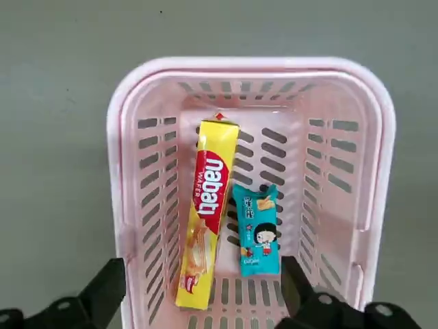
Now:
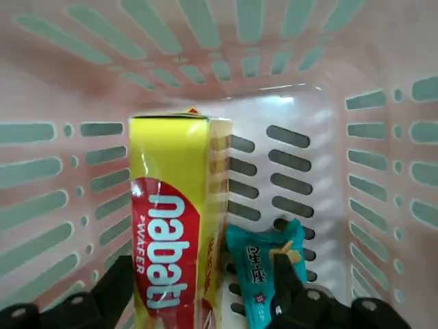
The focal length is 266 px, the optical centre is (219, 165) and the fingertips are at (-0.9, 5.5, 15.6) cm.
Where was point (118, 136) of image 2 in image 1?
[174, 125]
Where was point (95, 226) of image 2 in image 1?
[165, 174]
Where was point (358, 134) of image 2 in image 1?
[312, 139]
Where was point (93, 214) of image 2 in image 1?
[165, 167]
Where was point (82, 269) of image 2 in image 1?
[160, 196]
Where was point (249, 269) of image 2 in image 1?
[245, 209]
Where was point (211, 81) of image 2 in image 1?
[234, 99]
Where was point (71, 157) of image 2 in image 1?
[160, 136]
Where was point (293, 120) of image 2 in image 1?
[278, 126]
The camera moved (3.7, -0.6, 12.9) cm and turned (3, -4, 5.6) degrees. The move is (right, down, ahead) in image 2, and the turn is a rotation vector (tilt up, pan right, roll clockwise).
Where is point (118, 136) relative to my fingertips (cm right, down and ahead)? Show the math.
Same point in image 1: (174, 125)
Lens distortion: small
With the camera's turn undone = (174, 125) rotated by (-3, 4, -5.6) degrees = (190, 143)
Shift in x = 190 − 118 = 72 px
Pixels from centre = 190 − 219 = -29 px
Depth = (focal length × move right − pixels from centre × move ahead) / shift = (266 × 3.7 − (-29) × 12.9) / 72 = (984.2 − (-374.1)) / 72 = 1358.3 / 72 = 18.9 cm
Right of the camera = (x − centre x) × depth / focal length = (118 − 219) × 18.9 / 266 = -7.2 cm
Down from the camera = (y − centre y) × depth / focal length = (136 − 165) × 18.9 / 266 = -2.1 cm
From the fingertips = (right, down, depth) − fingertips = (-7.2, -2.1, 18.9) − (-0.9, 5.5, 15.6) = (-6.3, -7.6, 3.3) cm
Would the fingertips close on that exact spot? no
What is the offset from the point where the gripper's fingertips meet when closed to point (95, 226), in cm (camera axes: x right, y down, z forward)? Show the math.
Same point in image 1: (165, 174)
Lens distortion: small
With the camera's turn undone = (165, 174) rotated by (-3, 4, -5.6) degrees = (186, 192)
Shift in x = 186 − 95 = 91 px
Pixels from centre = 186 − 219 = -33 px
Depth = (focal length × move right − pixels from centre × move ahead) / shift = (266 × 3.7 − (-33) × 12.9) / 91 = (984.2 − (-425.7)) / 91 = 1409.9 / 91 = 15.5 cm
Right of the camera = (x − centre x) × depth / focal length = (95 − 219) × 15.5 / 266 = -7.2 cm
Down from the camera = (y − centre y) × depth / focal length = (226 − 165) × 15.5 / 266 = 3.6 cm
From the fingertips = (right, down, depth) − fingertips = (-7.2, 3.6, 15.5) − (-0.9, 5.5, 15.6) = (-6.3, -1.9, -0.1) cm
Would the fingertips close on that exact spot? no
